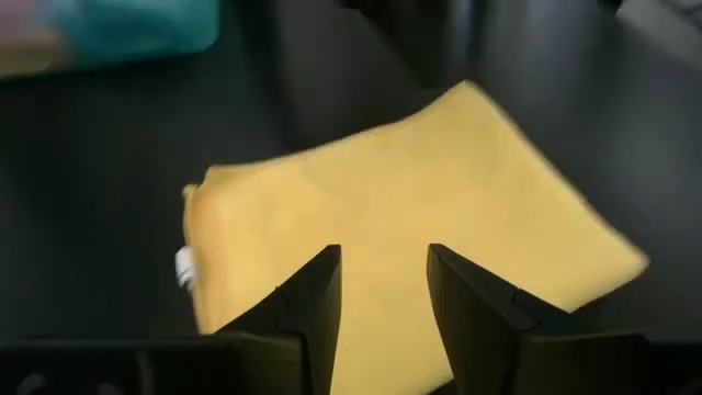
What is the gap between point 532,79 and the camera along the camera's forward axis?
27.0cm

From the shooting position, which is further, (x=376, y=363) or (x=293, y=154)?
(x=293, y=154)

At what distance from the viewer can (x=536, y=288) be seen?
0.574 feet

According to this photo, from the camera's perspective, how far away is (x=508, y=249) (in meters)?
0.188

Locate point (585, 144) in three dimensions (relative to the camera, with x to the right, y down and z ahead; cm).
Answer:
(15.1, -3.7, 22.9)

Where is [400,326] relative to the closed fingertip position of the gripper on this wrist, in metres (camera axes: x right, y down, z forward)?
(0.012, 0.040, 0.058)

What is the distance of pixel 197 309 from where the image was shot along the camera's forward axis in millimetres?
178

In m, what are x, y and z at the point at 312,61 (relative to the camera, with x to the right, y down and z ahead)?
(-0.035, -0.117, 0.299)

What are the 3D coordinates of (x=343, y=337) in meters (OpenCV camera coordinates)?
(-0.005, 0.064, 0.165)

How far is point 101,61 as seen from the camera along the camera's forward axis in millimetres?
304

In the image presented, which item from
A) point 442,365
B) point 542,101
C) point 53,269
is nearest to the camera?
point 442,365

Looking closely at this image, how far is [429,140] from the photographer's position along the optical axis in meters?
0.234

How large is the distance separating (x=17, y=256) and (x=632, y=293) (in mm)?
335

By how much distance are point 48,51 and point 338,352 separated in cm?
33.8

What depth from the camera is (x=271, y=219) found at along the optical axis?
205 mm

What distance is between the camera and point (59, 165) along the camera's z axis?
0.805 feet

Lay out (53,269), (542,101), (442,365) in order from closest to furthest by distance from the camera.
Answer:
(442,365) < (53,269) < (542,101)

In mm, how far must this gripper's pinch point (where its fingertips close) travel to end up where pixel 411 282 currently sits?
77

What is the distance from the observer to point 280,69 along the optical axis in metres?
0.295

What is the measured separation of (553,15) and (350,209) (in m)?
0.277

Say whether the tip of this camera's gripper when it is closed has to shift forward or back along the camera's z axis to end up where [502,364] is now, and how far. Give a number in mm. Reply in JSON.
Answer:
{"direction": "back", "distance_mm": 46}

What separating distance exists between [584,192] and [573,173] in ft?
0.047

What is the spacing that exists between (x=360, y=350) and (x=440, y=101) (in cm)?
17.9

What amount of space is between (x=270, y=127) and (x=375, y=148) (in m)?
0.080

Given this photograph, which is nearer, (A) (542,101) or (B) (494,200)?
(B) (494,200)

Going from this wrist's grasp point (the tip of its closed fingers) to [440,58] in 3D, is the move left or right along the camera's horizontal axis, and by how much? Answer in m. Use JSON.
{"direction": "right", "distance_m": 0.030}

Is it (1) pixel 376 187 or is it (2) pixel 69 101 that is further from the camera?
(2) pixel 69 101
